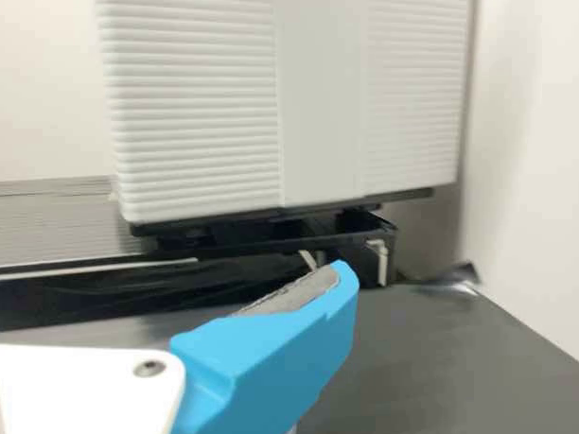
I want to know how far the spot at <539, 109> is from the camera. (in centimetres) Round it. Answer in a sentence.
From the lens, the spot at <539, 109> is about 35 cm away.

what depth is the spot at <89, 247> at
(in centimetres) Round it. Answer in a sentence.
The camera sees the spot at <89, 247> at a depth of 42 cm.

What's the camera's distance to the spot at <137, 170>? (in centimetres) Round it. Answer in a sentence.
The camera depth at the spot at <137, 170> is 31 cm.

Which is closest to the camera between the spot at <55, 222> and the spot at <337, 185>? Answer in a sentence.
Of the two, the spot at <55, 222> and the spot at <337, 185>, the one nearest the camera is the spot at <337, 185>.

